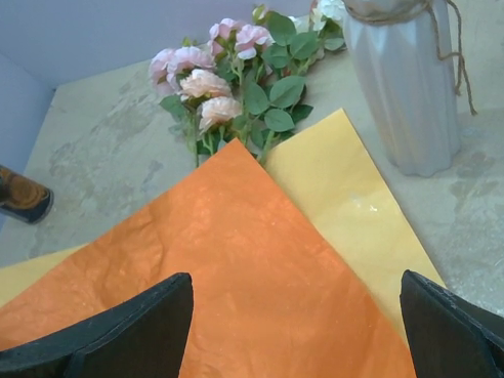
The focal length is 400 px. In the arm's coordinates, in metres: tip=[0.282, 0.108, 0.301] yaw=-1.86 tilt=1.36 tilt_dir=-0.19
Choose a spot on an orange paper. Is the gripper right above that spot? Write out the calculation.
Orange paper: at (296, 368)
Going straight down, the gripper lands at: (418, 372)
Offset right in the picture ~ -0.118 m
Offset up in the picture ~ 0.008 m
Picture right, in the arm's axes = (cos(yaw), sin(yaw)) = (cos(-1.86), sin(-1.86)) = (-0.285, -0.958)
Picture up, in the arm's axes = (-sin(yaw), cos(yaw)) = (0.958, -0.285)
Move = offset right * picture right + offset up * picture up = -0.118 * (-0.285, -0.958) + 0.008 * (0.958, -0.285) = (0.041, 0.111) m
New position = tip + move = (0.282, 0.108) + (0.041, 0.111) = (0.323, 0.219) m
Length of the move = sqrt(0.041**2 + 0.111**2) = 0.118 m
Lined up (within 0.02 m)? 0.118 >= 0.02, so no
